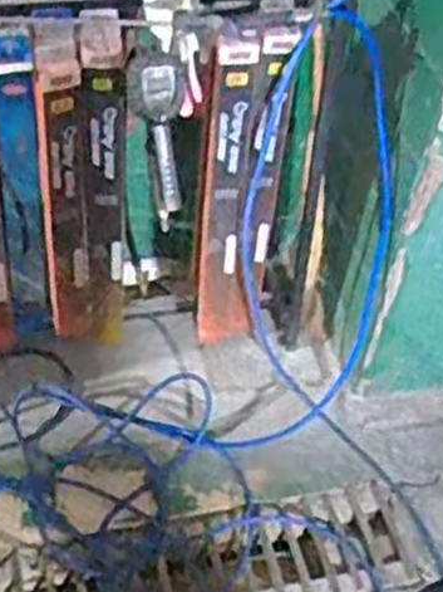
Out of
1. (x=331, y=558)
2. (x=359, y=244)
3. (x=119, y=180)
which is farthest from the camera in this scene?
(x=359, y=244)

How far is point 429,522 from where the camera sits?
6.002ft

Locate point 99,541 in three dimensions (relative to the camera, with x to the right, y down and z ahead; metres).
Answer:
(-0.219, 0.440, 1.705)

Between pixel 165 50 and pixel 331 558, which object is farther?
pixel 331 558

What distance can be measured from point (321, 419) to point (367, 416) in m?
0.098

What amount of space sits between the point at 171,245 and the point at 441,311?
68.5cm

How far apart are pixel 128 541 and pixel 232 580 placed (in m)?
0.200

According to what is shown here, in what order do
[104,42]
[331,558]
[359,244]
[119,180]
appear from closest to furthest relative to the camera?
[104,42], [119,180], [331,558], [359,244]

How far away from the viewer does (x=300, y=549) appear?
1.764 metres

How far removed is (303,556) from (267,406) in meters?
0.361

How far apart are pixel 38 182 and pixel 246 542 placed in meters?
0.766

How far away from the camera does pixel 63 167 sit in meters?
1.498

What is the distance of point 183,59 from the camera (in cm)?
140.6

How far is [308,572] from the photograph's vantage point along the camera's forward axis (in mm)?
1734

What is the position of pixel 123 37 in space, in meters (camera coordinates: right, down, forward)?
(-0.144, -0.380, 1.371)

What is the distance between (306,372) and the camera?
205.3cm

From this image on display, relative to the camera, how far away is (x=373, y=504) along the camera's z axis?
1.845m

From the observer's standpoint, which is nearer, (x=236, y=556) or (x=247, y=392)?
(x=236, y=556)

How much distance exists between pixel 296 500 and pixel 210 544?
19.6 cm

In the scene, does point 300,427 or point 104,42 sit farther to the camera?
point 300,427

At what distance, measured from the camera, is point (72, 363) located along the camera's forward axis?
1962 millimetres

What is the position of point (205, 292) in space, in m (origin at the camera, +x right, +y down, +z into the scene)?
(-0.032, -0.008, 1.822)

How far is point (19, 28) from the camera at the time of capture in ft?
4.359
